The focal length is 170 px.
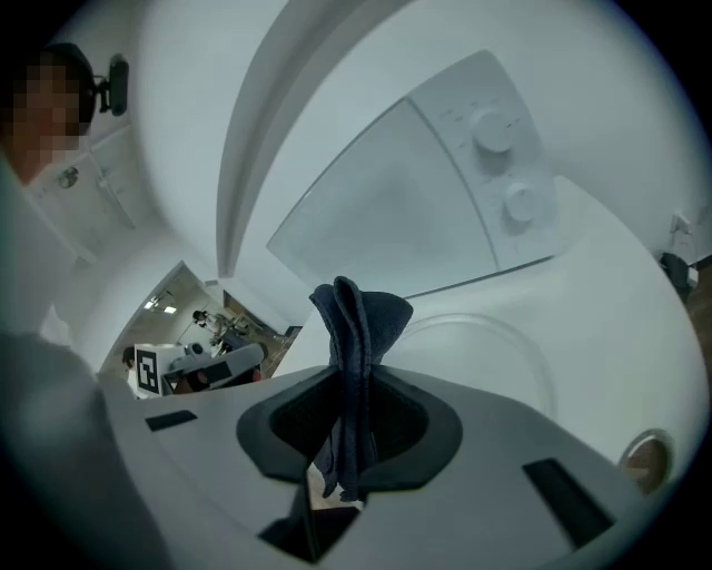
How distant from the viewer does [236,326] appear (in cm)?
378.4

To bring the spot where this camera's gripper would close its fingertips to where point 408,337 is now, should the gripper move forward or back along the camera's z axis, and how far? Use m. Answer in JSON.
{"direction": "forward", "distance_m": 0.149}

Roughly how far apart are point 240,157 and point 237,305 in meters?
4.64

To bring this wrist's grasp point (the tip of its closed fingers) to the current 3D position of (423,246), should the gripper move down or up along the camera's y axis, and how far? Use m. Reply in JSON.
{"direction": "up", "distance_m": 0.102}

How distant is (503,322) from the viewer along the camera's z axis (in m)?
0.17

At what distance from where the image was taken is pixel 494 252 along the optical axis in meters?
0.18

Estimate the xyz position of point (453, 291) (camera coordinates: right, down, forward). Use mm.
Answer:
(163, 14, 258)

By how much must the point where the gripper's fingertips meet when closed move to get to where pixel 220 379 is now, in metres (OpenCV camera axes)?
(-0.145, 0.056, 0.037)

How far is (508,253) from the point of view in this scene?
168 mm

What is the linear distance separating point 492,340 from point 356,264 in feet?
0.75

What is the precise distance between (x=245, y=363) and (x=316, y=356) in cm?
25.4

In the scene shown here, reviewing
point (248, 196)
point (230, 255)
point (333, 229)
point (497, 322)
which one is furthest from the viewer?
point (230, 255)

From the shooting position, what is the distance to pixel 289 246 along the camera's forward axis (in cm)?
31.1

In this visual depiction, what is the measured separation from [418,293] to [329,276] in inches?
6.88

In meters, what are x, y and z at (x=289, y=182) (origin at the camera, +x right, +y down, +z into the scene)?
(-0.303, -0.462, 0.676)

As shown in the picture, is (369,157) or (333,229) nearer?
(369,157)

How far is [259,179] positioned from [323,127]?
0.48 m

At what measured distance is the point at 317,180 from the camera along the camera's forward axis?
19.8cm

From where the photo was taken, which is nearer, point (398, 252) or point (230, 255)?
point (398, 252)

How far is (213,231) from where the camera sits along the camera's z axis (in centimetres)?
103.0

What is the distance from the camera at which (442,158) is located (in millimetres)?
133

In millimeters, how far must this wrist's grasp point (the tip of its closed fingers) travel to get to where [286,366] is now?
454

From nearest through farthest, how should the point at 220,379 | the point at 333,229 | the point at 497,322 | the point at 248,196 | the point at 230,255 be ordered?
the point at 220,379
the point at 497,322
the point at 333,229
the point at 248,196
the point at 230,255

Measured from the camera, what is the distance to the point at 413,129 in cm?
12.3

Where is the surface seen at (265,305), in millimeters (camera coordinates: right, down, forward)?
(-1418, 360, 2434)

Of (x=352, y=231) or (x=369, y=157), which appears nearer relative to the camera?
(x=369, y=157)

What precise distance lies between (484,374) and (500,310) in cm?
8.8
